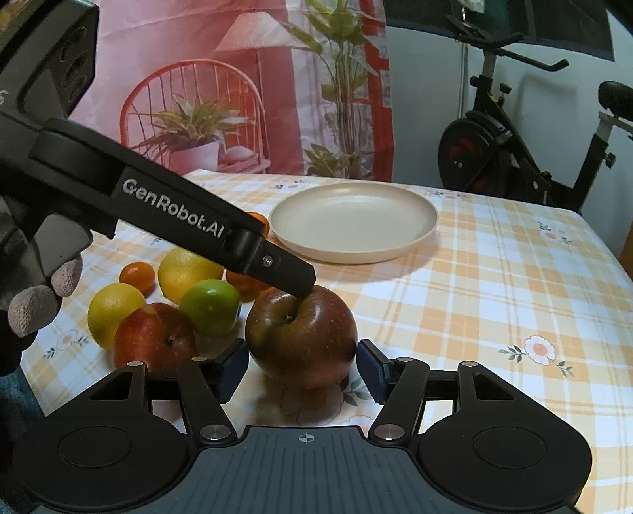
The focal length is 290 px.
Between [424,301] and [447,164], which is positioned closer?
[424,301]

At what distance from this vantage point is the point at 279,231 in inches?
13.16

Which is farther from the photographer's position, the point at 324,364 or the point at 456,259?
the point at 456,259

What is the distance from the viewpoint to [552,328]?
0.182m

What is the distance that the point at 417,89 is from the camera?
118.8 cm

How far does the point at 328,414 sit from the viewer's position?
6.57 inches

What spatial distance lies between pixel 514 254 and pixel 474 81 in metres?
1.160

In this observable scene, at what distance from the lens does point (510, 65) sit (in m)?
0.874

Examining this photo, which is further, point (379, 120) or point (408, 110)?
point (408, 110)

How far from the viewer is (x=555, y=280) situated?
8.96 inches

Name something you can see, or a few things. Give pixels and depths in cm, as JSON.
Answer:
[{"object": "printed red curtain", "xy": [237, 99], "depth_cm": 70.4}, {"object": "big dark red apple", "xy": [303, 336], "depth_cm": 12.6}, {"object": "empty beige plate", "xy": [356, 225], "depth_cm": 34.9}]

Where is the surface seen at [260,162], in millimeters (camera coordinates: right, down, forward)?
(-131, -345, 842)

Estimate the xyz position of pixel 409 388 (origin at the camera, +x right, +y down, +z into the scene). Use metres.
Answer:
(0.030, 0.032, 0.077)

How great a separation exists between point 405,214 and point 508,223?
0.506ft

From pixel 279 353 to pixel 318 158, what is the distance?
902 mm

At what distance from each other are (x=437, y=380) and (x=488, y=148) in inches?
51.01

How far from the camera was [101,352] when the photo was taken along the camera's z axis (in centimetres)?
22.2

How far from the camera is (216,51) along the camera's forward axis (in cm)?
59.6
